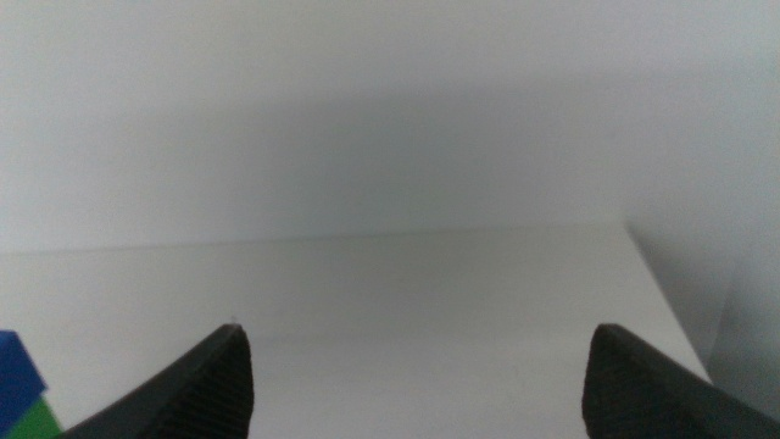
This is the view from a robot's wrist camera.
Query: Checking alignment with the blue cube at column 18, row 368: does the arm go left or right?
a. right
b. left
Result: b
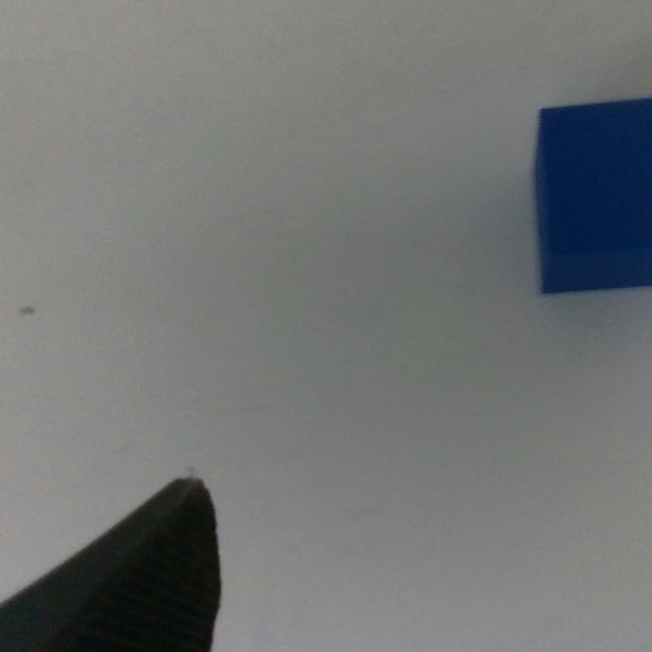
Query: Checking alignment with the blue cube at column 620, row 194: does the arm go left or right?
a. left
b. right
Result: b
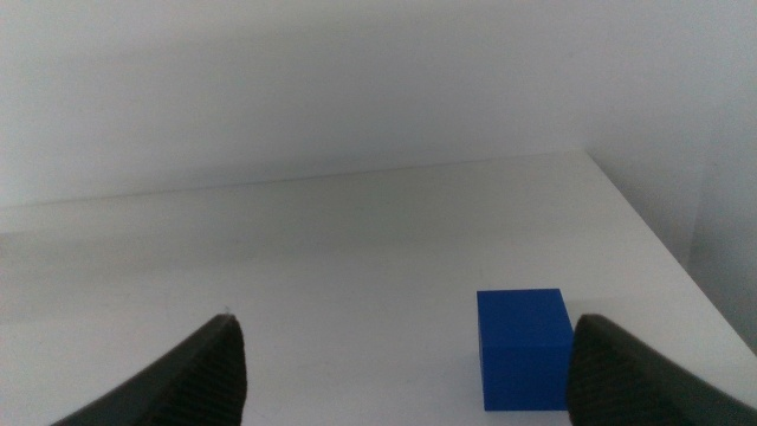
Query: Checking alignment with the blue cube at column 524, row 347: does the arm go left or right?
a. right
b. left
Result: a
